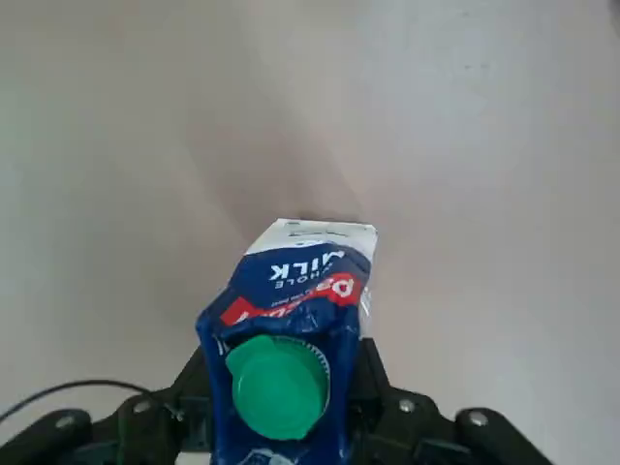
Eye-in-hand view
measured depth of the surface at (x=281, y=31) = 10.7 inches
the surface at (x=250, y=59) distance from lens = 11.0 inches
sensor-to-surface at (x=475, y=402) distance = 13.4 inches
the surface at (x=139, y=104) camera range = 11.6 inches
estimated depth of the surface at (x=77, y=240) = 13.1 inches
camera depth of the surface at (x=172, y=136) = 11.8 inches
